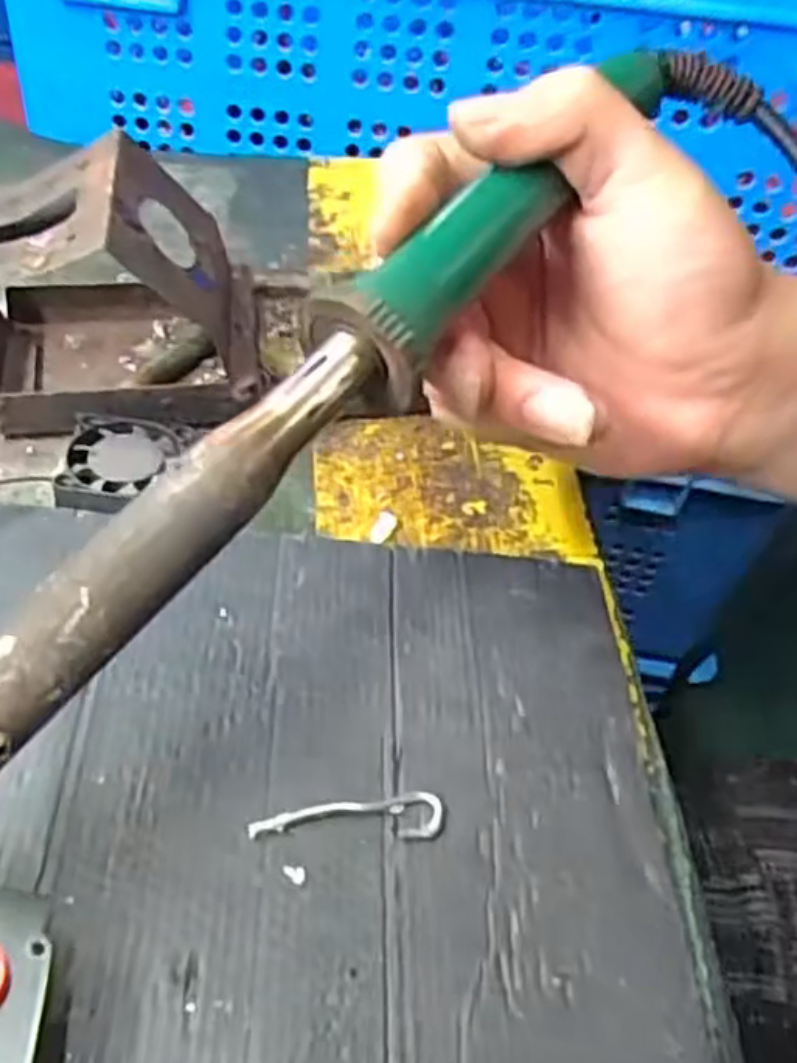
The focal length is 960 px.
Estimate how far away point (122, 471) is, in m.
0.316
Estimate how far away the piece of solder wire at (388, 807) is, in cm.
23.4
